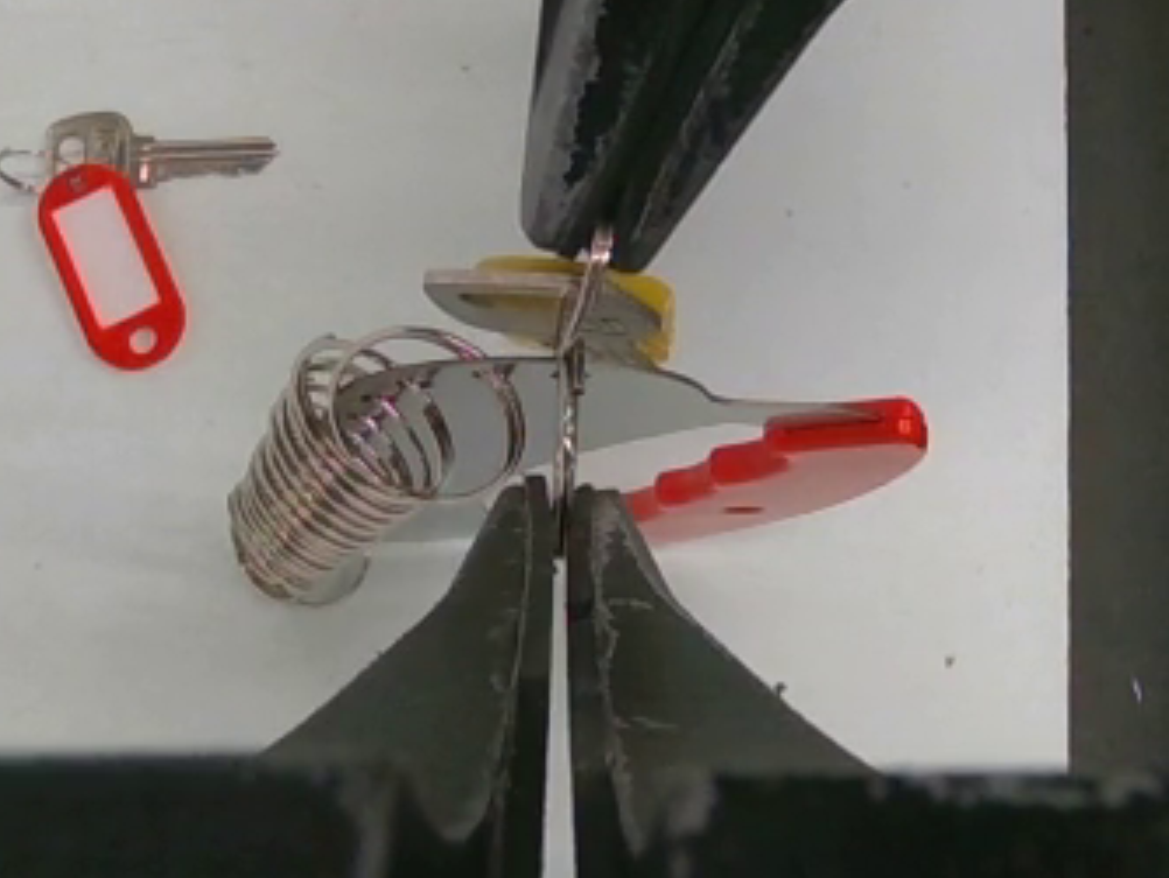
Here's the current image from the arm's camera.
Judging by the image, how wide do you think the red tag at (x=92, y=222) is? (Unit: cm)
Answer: 2.3 centimeters
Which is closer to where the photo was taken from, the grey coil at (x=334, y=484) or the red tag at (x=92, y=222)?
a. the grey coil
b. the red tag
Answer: a
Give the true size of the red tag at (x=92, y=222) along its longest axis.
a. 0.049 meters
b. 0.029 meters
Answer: a
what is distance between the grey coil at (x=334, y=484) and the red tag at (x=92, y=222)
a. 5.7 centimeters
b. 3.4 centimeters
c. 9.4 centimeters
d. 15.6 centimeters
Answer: d
